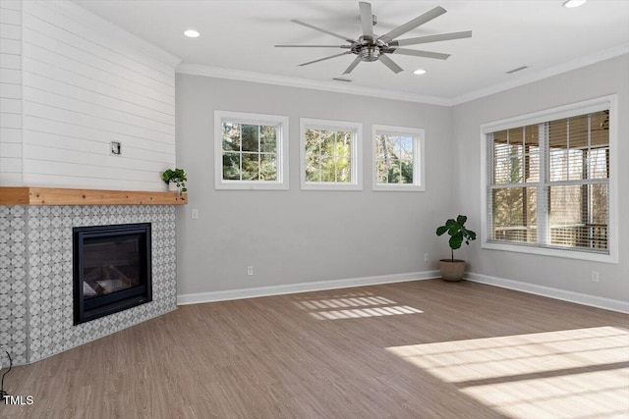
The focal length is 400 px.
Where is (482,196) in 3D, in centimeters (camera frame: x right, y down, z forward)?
(263, -20, 630)

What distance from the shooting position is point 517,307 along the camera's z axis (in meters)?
4.74

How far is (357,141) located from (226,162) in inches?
79.3

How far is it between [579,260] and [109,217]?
17.7 feet

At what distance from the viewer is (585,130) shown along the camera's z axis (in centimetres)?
498

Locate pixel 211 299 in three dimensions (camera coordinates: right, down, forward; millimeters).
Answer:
(-1295, 1140, 5066)

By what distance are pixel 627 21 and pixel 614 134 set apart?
1.28 metres

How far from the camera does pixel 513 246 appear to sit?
5.80m

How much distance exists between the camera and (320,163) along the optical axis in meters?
5.92

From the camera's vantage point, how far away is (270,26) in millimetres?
3965

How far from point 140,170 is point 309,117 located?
2.47 m

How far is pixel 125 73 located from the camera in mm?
4094

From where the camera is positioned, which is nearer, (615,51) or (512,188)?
(615,51)

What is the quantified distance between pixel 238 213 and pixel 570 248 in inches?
169

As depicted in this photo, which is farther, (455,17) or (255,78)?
(255,78)

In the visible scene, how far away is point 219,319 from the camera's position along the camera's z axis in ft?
14.1

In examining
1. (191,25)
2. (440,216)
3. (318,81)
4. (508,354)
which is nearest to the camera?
(508,354)

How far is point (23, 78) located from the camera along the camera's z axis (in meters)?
3.10

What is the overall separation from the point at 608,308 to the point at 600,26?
10.1ft

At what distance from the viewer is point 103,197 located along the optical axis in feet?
12.2

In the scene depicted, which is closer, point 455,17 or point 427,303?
point 455,17

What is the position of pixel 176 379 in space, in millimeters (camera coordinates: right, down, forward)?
(-974, 1199, 2834)

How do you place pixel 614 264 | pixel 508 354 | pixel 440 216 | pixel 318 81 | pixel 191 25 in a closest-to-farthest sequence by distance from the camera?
pixel 508 354 < pixel 191 25 < pixel 614 264 < pixel 318 81 < pixel 440 216
